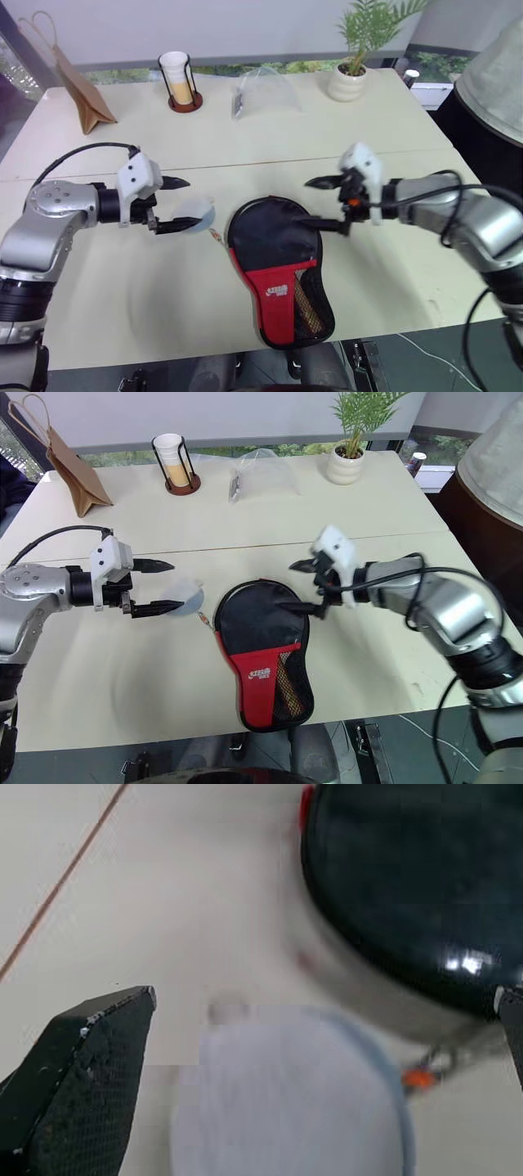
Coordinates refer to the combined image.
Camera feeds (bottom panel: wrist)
Identify the one closer to the camera: the point at (339,962) or the point at (24,1118). point at (24,1118)
Given the point at (129,1007) and the point at (5,991), return the one farther from the camera. point at (5,991)
I'd like the distance from the camera to the point at (419,992). (Unit: centimeters) 19
The point at (476,913) is how far from the camera (centimeters)? 20
Determine whether the point at (350,945) is positioned at a distance of less than 10 centimetres from the camera. No.
How long would a straight line from the point at (350,945) to the point at (5,991) be (centimeters)? 15
What's the distance between the point at (419,992) and the point at (24,1118) (centimeters)? 16
how far is the point at (339,962) from the point at (129,1007) in real life
(Unit: centimeters) 13
